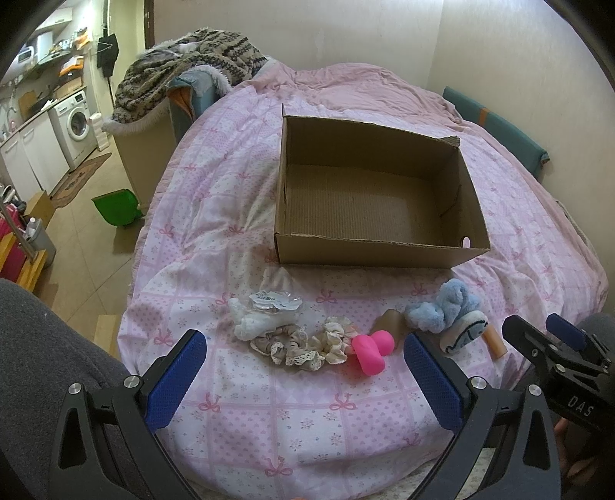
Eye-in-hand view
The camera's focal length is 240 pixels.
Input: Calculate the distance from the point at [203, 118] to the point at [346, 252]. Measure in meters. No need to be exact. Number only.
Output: 0.48
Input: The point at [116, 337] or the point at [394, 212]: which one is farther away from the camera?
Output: point at [116, 337]
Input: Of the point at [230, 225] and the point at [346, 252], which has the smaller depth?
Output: point at [346, 252]
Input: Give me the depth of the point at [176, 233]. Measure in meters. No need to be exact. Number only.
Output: 0.33
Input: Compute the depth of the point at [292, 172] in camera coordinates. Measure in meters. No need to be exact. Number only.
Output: 0.37
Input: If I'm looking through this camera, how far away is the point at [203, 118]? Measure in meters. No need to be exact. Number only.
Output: 0.45
